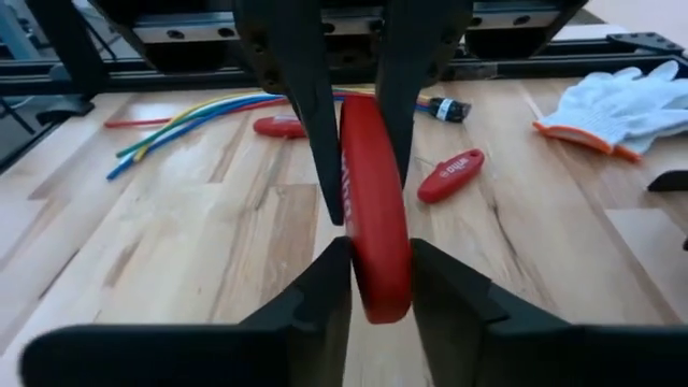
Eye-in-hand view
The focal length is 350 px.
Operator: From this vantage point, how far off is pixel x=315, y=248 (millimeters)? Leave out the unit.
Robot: 252
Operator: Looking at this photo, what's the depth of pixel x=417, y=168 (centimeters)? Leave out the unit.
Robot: 31.4
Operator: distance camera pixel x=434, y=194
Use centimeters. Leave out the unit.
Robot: 27.6
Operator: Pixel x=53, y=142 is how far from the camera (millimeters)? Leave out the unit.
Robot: 377
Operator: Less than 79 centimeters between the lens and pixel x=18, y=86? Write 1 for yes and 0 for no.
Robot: 1
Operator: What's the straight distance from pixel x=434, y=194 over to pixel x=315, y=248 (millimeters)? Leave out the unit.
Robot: 104
